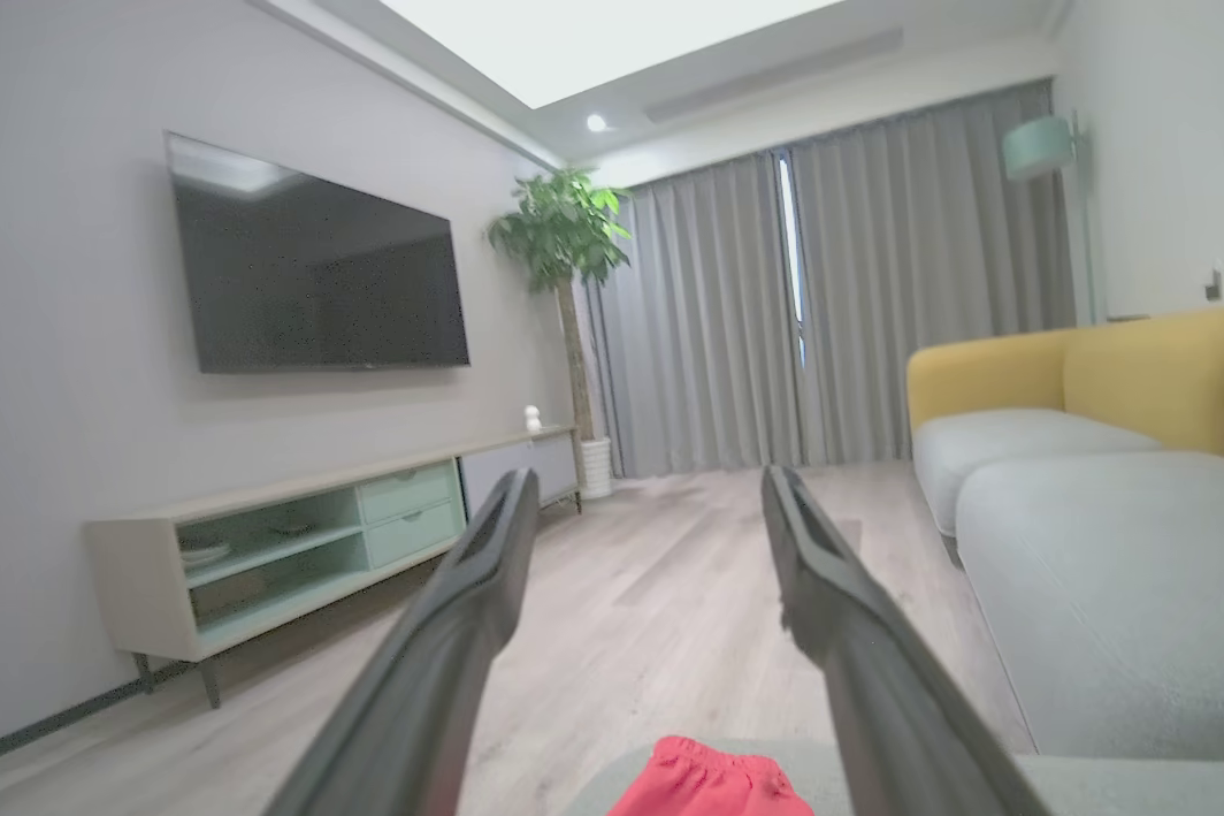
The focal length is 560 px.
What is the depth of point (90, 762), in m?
1.178
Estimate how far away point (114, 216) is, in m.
1.519
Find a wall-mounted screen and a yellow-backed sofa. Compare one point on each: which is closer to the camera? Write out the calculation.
Wall-mounted screen: pixel (314, 272), depth: about 199.2 cm
Yellow-backed sofa: pixel (1176, 379), depth: about 144.2 cm
Comparison: 144.2 < 199.2
Answer: yellow-backed sofa
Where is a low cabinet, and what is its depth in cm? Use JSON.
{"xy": [291, 542], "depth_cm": 167.3}
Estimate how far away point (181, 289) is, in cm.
166.7
